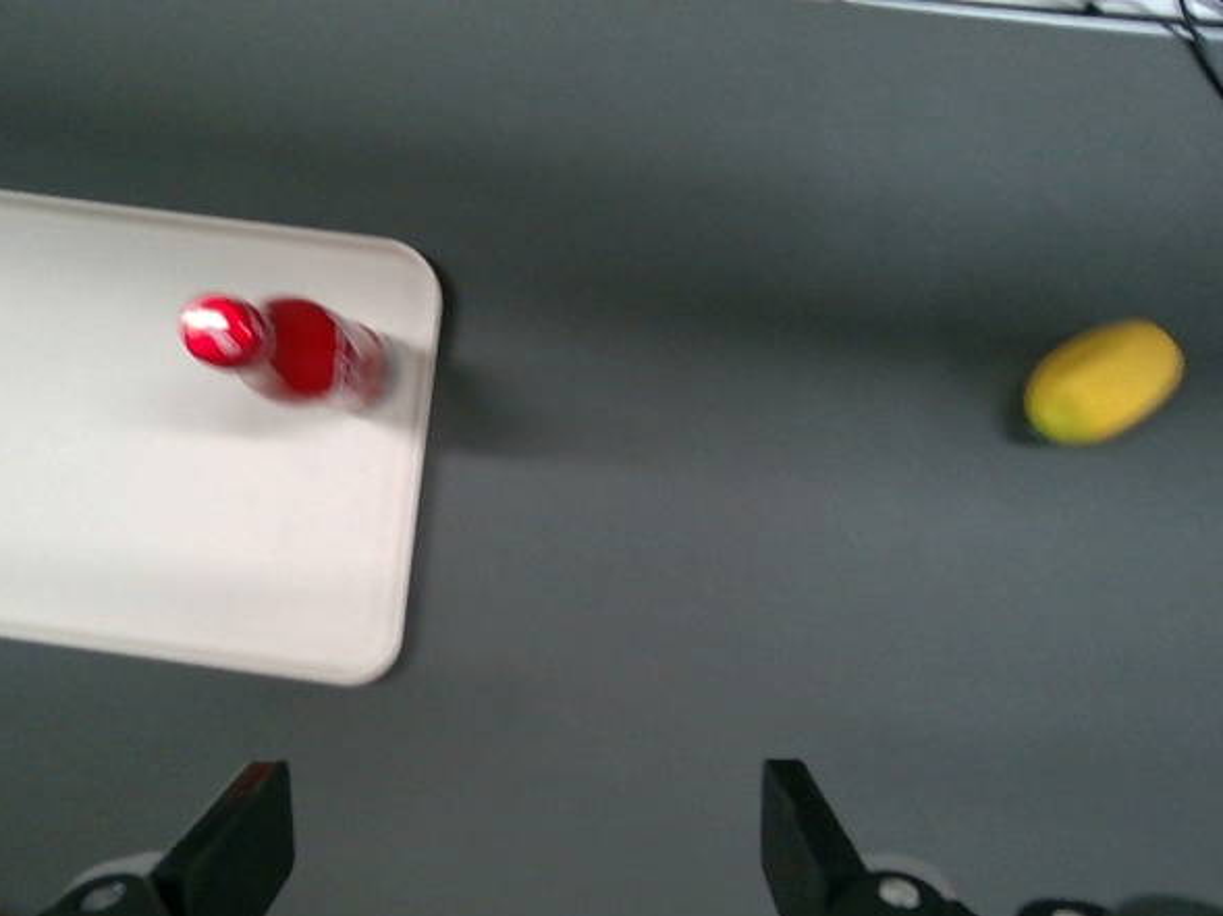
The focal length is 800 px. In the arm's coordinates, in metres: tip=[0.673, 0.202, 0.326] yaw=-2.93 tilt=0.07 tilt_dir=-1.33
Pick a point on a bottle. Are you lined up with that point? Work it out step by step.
Bottle: pixel (297, 352)
Spot straight below the gripper: (557, 557)
Error right in the image ≈ -0.108 m
Error up in the image ≈ 0.109 m
Image right, in the arm's axes = (cos(yaw), sin(yaw)) = (cos(-2.93), sin(-2.93)) = (-0.978, -0.210)
Image up, in the arm's axes = (-sin(yaw), cos(yaw)) = (0.210, -0.978)
Move = error right · image right + error up · image up = -0.108 · (-0.978, -0.210) + 0.109 · (0.210, -0.978) = (0.129, -0.084) m
New position = tip + move = (0.673, 0.202) + (0.129, -0.084) = (0.802, 0.118) m
Length of the move = √(0.129² + (-0.084)²) = 0.154 m
Lined up (within 0.02 m)? 0.154 ≥ 0.02, so no
